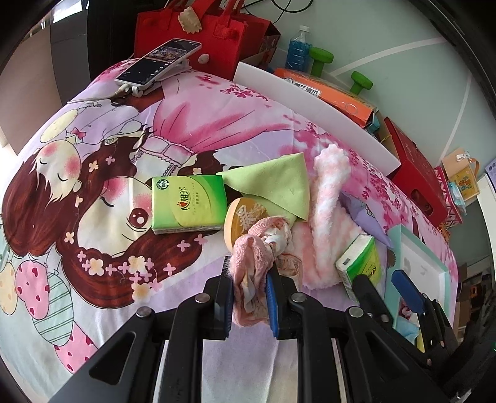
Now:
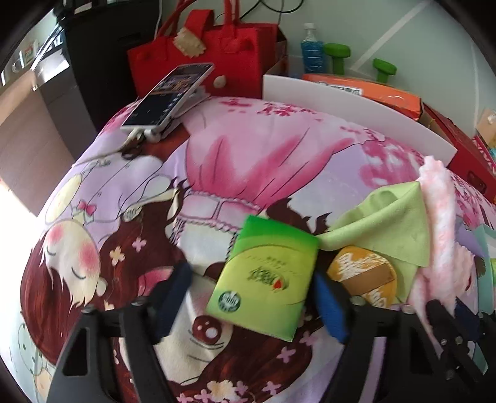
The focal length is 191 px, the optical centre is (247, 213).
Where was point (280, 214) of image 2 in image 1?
[205, 159]
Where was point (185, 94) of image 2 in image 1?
[171, 64]
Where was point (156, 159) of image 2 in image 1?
[135, 109]
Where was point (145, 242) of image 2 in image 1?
[114, 159]
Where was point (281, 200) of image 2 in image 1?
[209, 150]
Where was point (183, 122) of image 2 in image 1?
[163, 85]
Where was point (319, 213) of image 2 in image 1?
[233, 164]
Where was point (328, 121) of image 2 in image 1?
[275, 108]
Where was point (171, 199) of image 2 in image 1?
[138, 137]
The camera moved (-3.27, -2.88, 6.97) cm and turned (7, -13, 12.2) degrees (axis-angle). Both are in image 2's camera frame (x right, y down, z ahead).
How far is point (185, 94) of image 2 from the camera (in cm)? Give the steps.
In image 1: (171, 64)
Lens distortion: too large to triangulate
Estimated depth ≈ 20.2 cm
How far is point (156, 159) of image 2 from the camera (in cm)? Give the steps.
In image 1: (135, 109)
Lens distortion: too large to triangulate
Estimated depth ≈ 17.3 cm
